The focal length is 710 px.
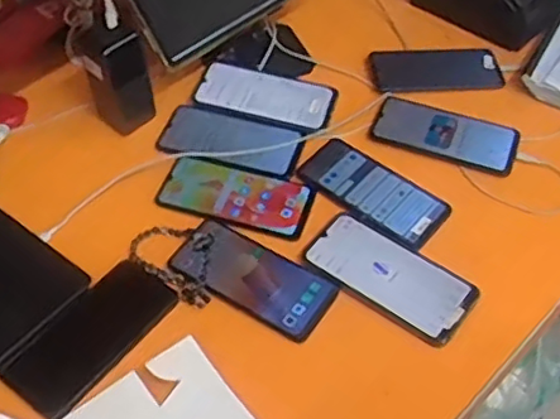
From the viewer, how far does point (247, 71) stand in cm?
89.3

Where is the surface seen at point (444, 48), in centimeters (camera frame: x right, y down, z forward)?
(21.9, -21.5, 94.7)

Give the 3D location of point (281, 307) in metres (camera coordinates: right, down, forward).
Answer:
(0.001, 0.096, 0.697)

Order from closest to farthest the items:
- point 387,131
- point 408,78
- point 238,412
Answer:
point 238,412, point 387,131, point 408,78

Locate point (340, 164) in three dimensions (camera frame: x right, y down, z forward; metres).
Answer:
(0.069, -0.051, 0.807)

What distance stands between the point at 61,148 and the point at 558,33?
0.683 metres

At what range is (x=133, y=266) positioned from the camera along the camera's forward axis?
28.46 inches

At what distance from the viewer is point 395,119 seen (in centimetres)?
84.1

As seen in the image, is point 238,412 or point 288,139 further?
point 288,139

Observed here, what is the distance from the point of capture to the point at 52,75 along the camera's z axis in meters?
0.893

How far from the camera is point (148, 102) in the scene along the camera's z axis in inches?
33.50

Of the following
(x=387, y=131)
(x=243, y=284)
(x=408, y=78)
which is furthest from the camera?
(x=408, y=78)

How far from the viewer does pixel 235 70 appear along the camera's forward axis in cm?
89.3

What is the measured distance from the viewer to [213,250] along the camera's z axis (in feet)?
2.403

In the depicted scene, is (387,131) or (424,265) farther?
(387,131)

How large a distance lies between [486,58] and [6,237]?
2.016 feet

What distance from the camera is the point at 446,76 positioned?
0.917 m

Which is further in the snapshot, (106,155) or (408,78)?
(408,78)

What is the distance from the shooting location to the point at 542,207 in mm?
770

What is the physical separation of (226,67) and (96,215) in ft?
0.854

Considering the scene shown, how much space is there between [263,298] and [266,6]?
0.412 meters

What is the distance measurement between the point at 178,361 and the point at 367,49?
50.0 centimetres

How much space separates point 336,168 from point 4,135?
0.384 meters
